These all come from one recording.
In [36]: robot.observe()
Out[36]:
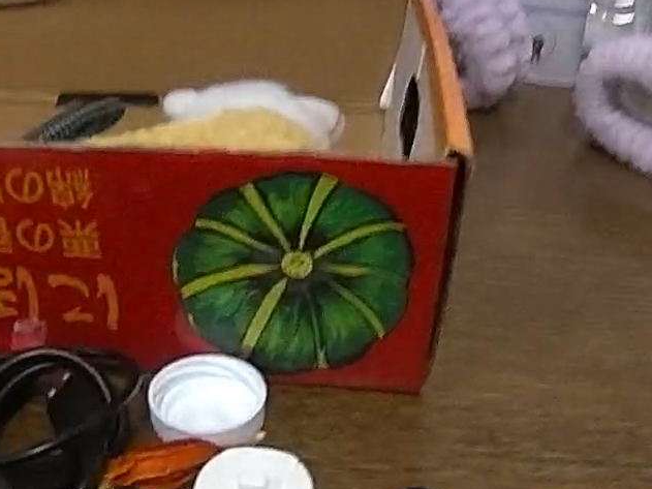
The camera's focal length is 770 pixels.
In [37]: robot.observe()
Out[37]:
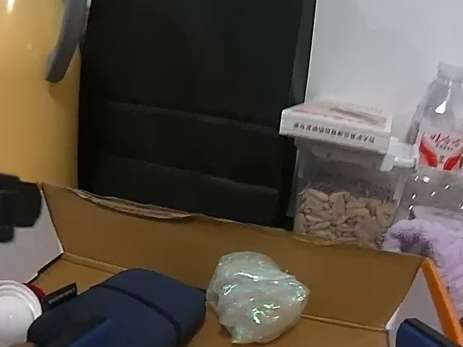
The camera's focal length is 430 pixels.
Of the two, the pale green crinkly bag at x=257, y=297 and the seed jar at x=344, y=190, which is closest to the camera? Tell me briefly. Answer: the pale green crinkly bag
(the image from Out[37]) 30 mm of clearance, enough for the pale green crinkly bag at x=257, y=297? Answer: no
